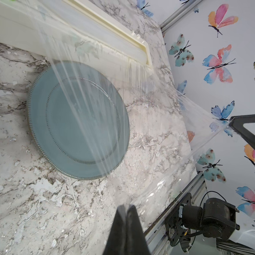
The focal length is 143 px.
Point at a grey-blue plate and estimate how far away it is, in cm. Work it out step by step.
Location: (58, 123)
Endpoints: (41, 72), (115, 168)
Size in pixels = sqrt((115 - 41)^2 + (168 - 72)^2) = 121 px
Real size: about 23.3 cm
Distance = focal length * real size / size in pixels = 143 * 23.3 / 121 = 27.5 cm
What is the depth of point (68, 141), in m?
0.267
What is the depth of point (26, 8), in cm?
20.0
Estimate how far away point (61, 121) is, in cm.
26.4
